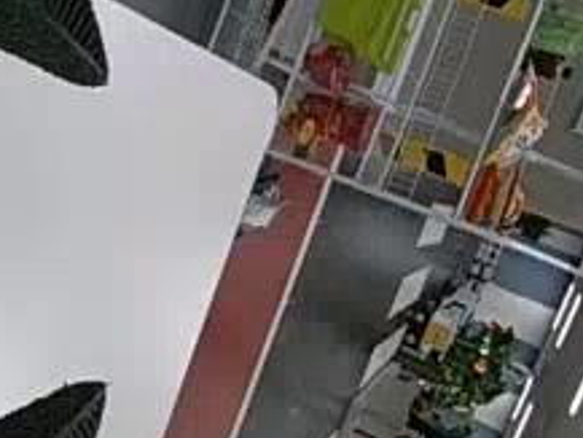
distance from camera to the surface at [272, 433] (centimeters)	427
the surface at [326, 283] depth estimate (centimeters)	403
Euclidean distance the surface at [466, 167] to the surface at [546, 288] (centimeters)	828
